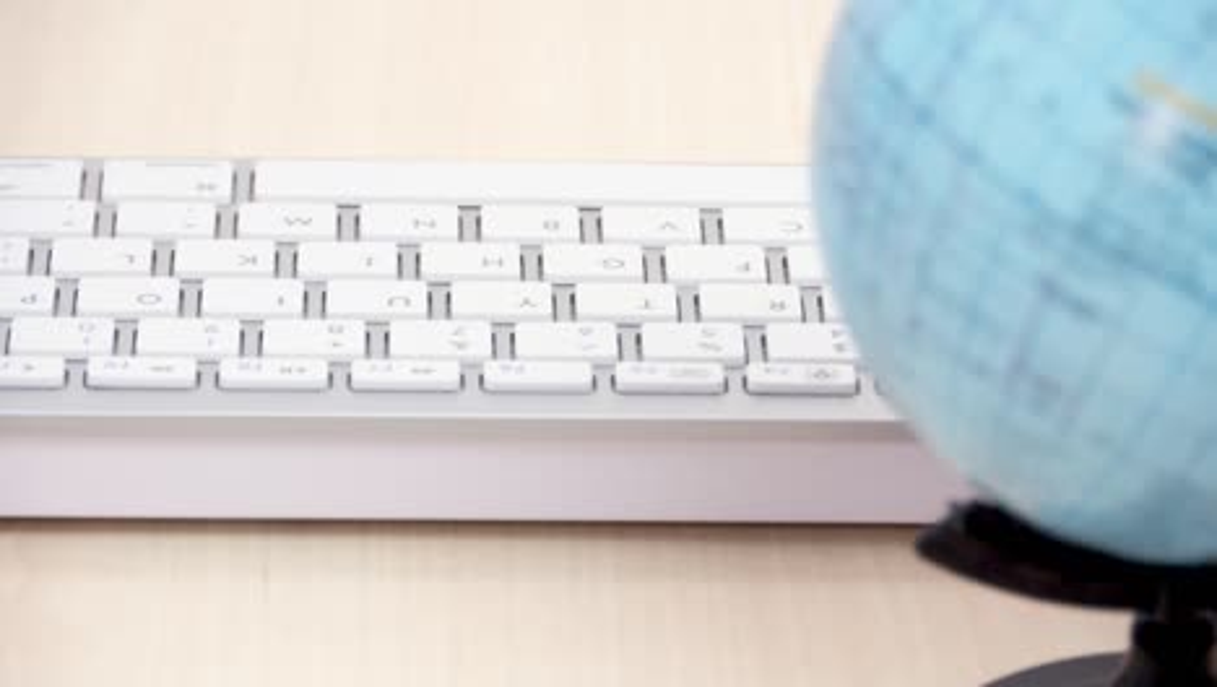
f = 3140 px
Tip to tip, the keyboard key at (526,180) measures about 8.7 cm.
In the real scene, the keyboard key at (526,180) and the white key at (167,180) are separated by 5.6 cm, point to point.
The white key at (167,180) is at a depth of 49.3 cm.
